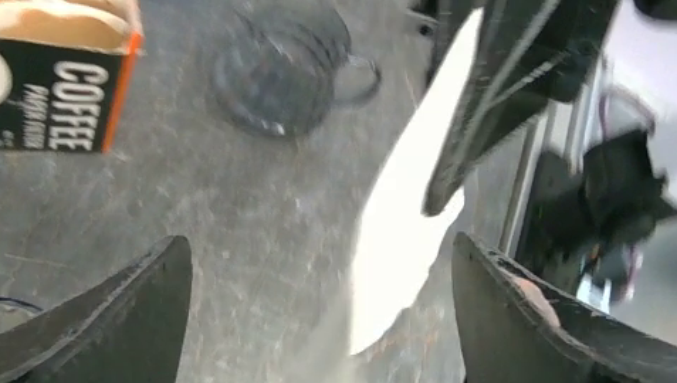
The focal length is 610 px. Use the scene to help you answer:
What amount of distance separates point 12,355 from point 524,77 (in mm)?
187

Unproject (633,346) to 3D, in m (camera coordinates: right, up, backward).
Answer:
(0.038, -0.020, -0.081)

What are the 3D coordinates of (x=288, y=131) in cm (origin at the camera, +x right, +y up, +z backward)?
(-4.2, 5.1, -51.2)

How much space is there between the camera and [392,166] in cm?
19.1

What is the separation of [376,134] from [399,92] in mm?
63

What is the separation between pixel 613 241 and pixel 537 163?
13.6 centimetres

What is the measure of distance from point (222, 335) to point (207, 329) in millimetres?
11

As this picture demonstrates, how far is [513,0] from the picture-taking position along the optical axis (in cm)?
19.1

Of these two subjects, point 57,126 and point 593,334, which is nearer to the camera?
point 593,334

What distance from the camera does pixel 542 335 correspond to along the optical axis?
0.086 metres

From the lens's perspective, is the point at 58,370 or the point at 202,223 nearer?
the point at 58,370

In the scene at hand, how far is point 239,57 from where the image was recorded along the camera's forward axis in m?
0.484

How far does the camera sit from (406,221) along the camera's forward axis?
0.609 feet

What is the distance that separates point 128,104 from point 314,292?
0.691ft

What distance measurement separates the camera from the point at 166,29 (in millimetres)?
527

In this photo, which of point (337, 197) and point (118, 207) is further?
point (337, 197)

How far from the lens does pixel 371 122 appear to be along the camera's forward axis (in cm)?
58.7

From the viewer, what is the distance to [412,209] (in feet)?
0.613

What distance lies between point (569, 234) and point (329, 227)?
0.773 ft

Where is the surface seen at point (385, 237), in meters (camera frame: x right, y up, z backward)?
(0.014, -0.013, -0.182)

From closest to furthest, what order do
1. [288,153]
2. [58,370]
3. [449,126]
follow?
[58,370]
[449,126]
[288,153]

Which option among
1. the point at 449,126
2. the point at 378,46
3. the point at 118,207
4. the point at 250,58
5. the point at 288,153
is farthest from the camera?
the point at 378,46

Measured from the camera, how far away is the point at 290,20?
480mm
